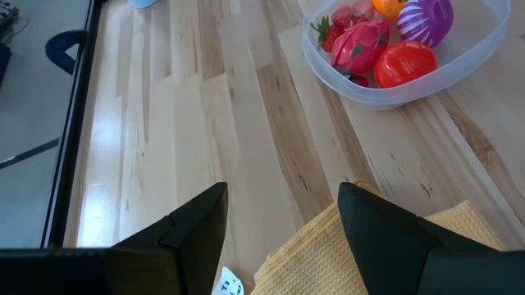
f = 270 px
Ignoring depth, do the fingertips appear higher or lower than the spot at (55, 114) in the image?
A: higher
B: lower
B
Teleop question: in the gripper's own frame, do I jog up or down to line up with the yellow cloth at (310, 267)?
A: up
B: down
B
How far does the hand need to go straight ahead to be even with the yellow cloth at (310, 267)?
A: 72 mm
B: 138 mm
A
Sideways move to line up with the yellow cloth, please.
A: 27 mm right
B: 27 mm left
A
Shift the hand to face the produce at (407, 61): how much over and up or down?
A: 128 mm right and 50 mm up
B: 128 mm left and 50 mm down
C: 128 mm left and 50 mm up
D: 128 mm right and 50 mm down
A
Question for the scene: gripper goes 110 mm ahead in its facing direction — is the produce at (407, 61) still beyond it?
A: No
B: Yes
B
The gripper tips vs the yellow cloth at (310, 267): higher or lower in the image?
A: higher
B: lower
A
